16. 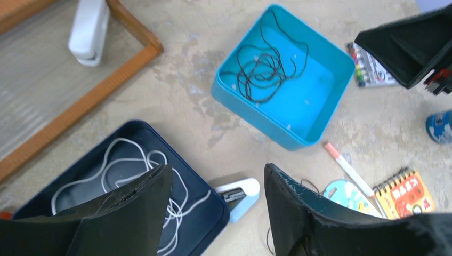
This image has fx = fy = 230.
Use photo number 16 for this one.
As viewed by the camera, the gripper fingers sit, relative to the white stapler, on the right.
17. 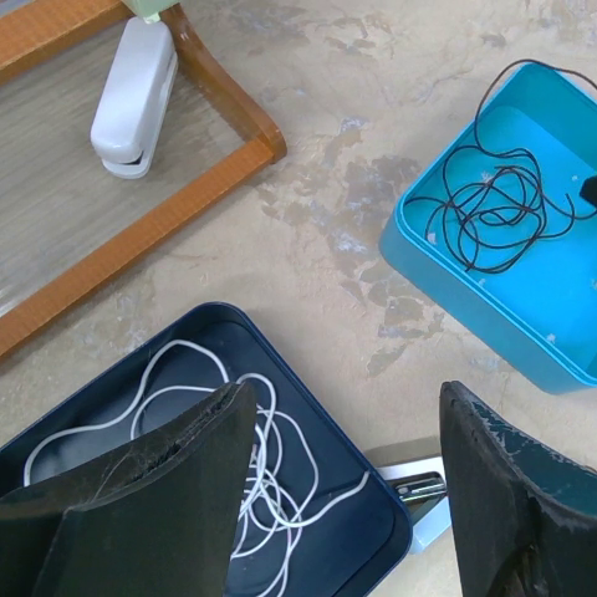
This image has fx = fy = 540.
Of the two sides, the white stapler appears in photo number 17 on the left.
